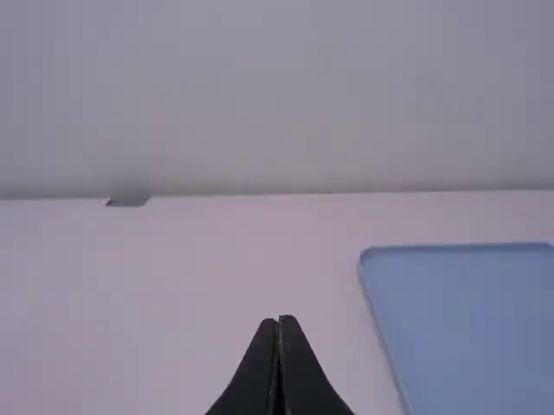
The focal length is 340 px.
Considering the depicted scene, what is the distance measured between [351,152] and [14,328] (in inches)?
20.07

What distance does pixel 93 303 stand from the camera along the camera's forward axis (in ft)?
1.205

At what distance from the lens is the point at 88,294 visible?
37.9cm

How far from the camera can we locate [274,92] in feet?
1.734

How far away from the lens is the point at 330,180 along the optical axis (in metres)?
0.604

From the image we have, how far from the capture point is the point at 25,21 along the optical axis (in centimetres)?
47.3

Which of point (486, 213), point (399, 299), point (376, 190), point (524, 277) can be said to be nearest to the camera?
point (399, 299)

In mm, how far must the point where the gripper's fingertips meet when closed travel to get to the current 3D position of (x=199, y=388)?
230

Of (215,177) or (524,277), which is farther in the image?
(215,177)

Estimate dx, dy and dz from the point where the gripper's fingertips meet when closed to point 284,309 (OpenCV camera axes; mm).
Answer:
(6, 69, 263)

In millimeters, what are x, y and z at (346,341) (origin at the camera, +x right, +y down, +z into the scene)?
(65, 124, 323)

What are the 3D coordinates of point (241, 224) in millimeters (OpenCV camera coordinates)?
(-53, 19, 504)

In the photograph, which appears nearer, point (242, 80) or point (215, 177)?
point (242, 80)

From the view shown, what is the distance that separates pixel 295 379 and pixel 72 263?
1.482ft

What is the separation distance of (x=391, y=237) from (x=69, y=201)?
0.523 metres

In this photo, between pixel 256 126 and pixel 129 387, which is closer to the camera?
pixel 129 387

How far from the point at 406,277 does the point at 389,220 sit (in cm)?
12.9

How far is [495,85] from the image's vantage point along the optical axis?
1.737 ft

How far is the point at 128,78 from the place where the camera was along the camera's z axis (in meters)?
0.513

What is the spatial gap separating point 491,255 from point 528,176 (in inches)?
11.10

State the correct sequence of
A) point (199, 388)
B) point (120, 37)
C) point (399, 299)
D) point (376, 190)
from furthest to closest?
point (376, 190), point (120, 37), point (399, 299), point (199, 388)

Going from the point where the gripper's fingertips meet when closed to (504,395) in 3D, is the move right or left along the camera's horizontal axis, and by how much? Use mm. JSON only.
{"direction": "right", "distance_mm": 183}

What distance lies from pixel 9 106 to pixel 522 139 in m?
0.844

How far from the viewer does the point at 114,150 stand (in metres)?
0.571

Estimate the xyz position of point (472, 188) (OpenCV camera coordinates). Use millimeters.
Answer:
(356, -43, 619)

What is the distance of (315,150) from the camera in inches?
22.73

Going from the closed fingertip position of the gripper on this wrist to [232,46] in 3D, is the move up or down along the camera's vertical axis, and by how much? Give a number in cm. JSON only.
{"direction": "up", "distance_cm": 27.7}
